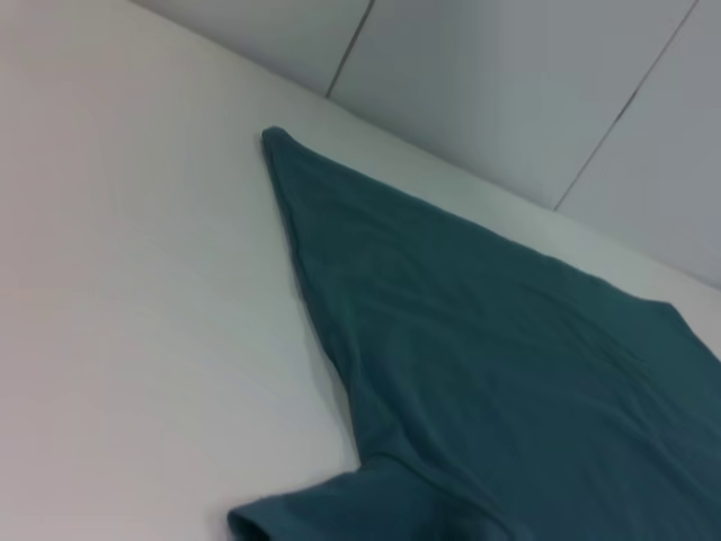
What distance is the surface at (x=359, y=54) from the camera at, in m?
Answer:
The surface at (x=359, y=54) sits about 0.914 m away.
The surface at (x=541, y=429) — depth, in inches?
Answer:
Around 16.2 in.
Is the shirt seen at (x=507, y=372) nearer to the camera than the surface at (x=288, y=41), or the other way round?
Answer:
Looks like the shirt seen at (x=507, y=372).
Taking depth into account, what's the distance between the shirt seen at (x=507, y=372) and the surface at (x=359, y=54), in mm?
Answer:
~586 mm
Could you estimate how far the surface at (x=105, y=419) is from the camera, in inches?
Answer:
That's 9.8 in.
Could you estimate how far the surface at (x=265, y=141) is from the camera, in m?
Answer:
Roughly 0.634 m.
